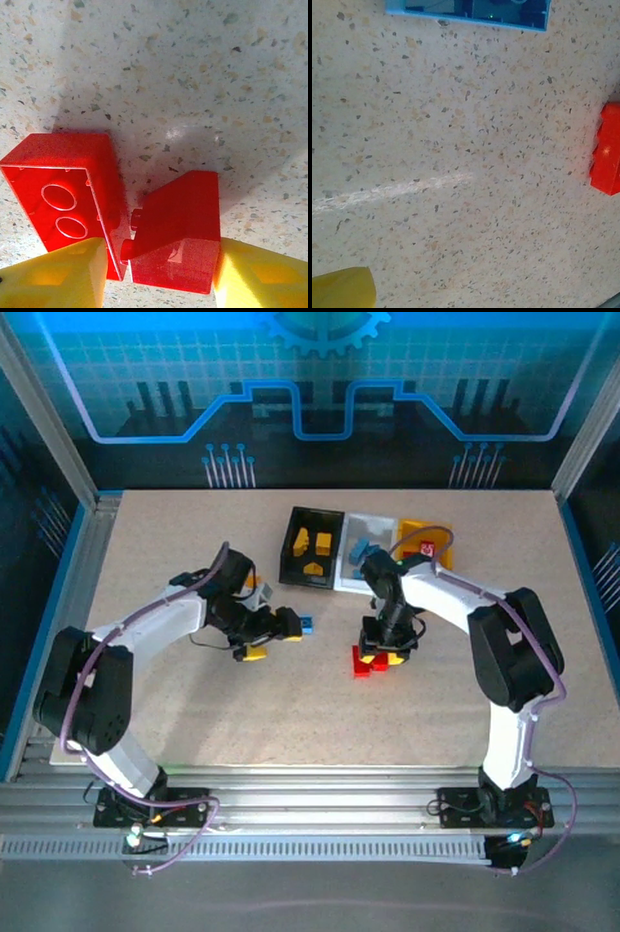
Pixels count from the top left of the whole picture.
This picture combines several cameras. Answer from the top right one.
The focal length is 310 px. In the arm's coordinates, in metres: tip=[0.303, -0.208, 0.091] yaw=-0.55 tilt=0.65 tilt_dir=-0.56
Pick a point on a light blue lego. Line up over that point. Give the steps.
Light blue lego: pixel (470, 3)
Spot straight below the gripper: (407, 185)
Offset right in the picture ~ 0.030 m
Offset up in the picture ~ 0.078 m
Picture right, in the arm's axes = (cos(yaw), sin(yaw)) = (cos(-0.55), sin(-0.55)) = (0.853, -0.523)
Picture up, in the arm's axes = (-sin(yaw), cos(yaw)) = (0.523, 0.853)
Move = offset right * picture right + offset up * picture up = 0.030 * (0.853, -0.523) + 0.078 * (0.523, 0.853) = (0.066, 0.051) m
New position = tip + move = (0.303, -0.208) + (0.066, 0.051) = (0.369, -0.157) m
Length of the move = sqrt(0.066**2 + 0.051**2) = 0.083 m
Lined up already (within 0.02 m)? 0.083 >= 0.02, so no
